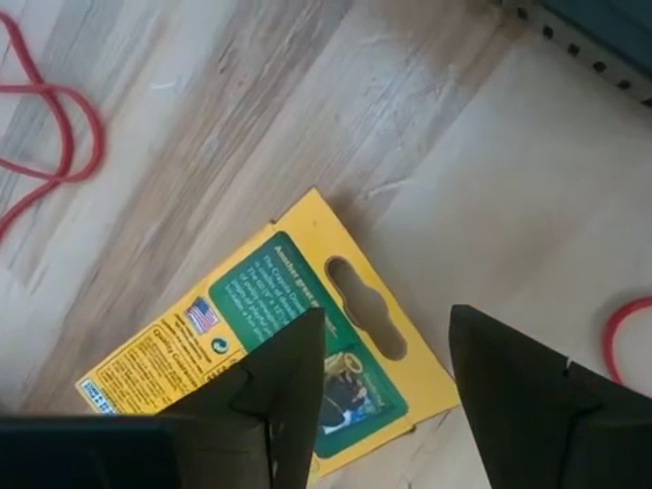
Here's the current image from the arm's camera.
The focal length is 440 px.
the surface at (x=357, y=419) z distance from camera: 12.8 centimetres
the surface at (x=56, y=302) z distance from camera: 17.4 centimetres
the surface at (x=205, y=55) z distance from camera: 14.2 centimetres
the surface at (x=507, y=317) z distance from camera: 12.2 centimetres
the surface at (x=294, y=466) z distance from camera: 7.4 centimetres
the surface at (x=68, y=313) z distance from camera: 17.3 centimetres
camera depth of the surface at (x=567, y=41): 9.3 centimetres
